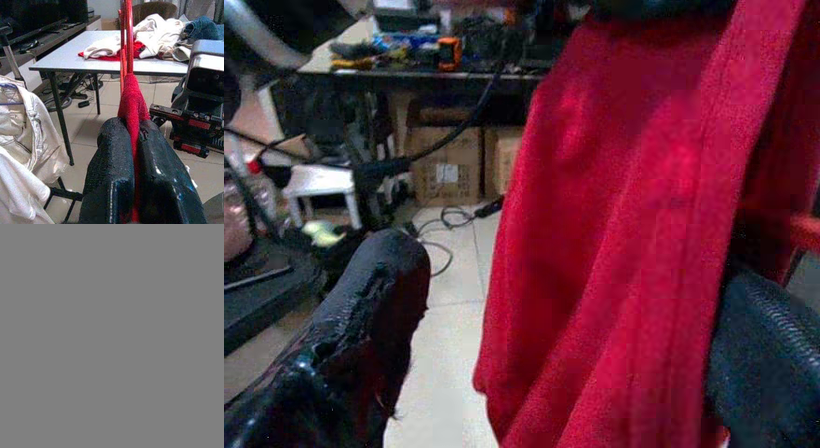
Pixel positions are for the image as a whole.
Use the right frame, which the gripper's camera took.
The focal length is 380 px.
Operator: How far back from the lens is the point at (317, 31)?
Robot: 0.224 m
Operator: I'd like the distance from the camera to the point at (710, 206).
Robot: 0.072 m
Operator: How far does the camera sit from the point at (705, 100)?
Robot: 0.072 m
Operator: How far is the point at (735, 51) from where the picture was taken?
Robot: 0.068 m
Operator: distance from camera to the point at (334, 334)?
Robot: 0.060 m
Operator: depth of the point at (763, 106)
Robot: 0.065 m
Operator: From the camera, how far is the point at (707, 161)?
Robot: 0.071 m
